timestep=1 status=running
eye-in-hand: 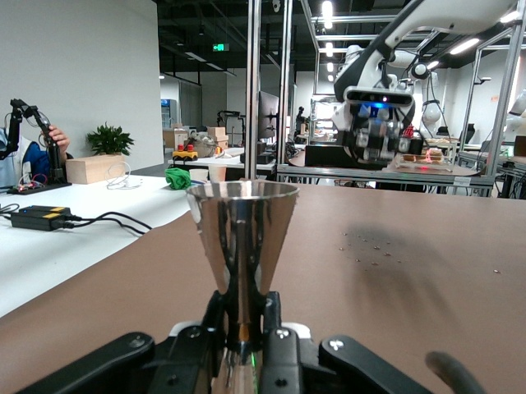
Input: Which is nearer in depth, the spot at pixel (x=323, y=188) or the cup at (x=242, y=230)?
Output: the cup at (x=242, y=230)
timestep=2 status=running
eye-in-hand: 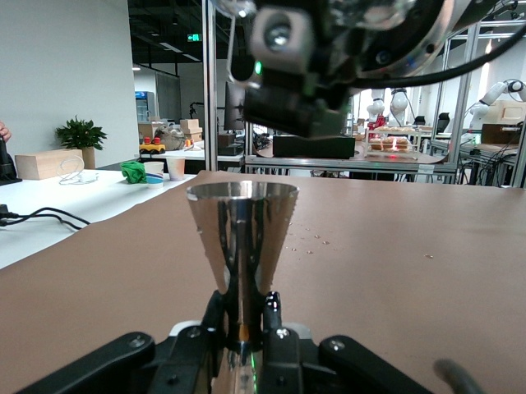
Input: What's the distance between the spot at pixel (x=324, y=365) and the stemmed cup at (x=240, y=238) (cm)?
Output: 5.2 cm
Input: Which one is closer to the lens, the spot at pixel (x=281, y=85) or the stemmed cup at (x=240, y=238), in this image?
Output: the stemmed cup at (x=240, y=238)
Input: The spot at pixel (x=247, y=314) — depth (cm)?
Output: 12.9 cm
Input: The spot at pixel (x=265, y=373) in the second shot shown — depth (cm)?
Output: 8.9 cm
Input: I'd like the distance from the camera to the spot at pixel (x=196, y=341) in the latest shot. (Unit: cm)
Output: 11.3 cm
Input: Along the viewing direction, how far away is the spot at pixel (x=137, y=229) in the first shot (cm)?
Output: 73.7 cm
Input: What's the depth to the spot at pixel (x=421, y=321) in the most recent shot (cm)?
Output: 38.0 cm
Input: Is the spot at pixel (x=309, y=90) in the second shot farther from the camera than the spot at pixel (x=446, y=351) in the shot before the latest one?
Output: nope
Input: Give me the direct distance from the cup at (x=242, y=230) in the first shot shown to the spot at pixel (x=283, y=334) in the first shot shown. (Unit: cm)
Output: 4.2 cm
